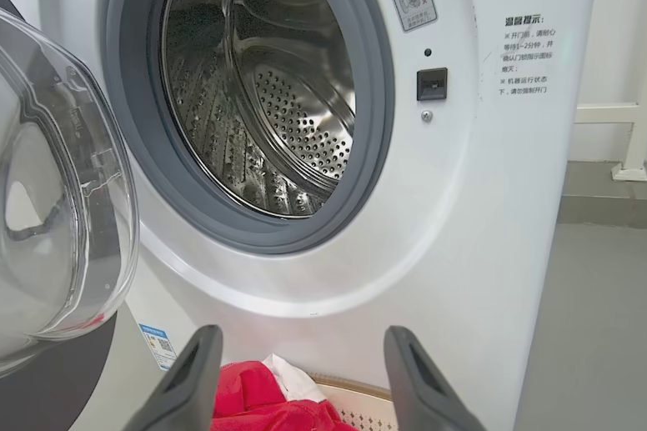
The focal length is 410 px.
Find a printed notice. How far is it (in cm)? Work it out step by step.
Location: (529, 41)
Edges: (503, 53), (552, 58)
Size in the image = sqrt((552 - 503)^2 + (58 - 53)^2) = 49 px
True size: about 2.8 cm
Depth = focal length * true size / size in the image = 410 * 2.8 / 49 = 23.4 cm
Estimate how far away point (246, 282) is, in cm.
52.7
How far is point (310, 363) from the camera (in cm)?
52.3
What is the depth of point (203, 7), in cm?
60.6
